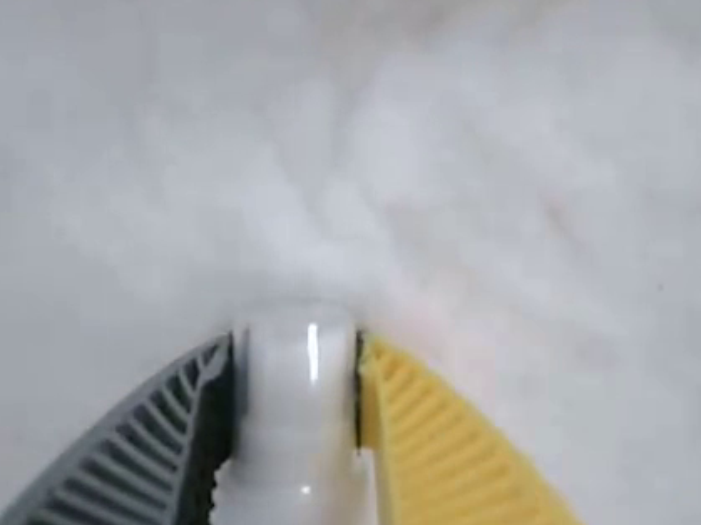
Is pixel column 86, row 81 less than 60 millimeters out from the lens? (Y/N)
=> N
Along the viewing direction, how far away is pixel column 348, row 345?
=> 123 millimeters
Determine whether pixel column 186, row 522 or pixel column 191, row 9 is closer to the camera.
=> Pixel column 186, row 522
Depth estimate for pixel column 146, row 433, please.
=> 102 millimeters
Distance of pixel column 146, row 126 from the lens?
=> 148 millimeters
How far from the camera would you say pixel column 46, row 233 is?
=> 153 millimeters
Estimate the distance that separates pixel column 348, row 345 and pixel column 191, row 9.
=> 72 millimeters
